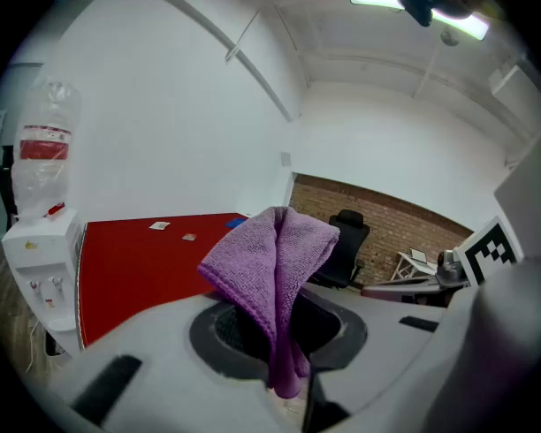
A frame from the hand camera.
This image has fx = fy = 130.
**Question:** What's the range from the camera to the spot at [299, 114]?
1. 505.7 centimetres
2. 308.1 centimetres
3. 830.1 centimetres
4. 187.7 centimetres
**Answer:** 4

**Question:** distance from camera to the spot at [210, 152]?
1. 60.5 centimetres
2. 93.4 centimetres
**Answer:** 2

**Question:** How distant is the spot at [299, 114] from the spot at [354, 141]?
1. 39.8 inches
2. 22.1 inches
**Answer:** 1

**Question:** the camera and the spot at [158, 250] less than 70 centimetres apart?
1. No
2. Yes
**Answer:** 2

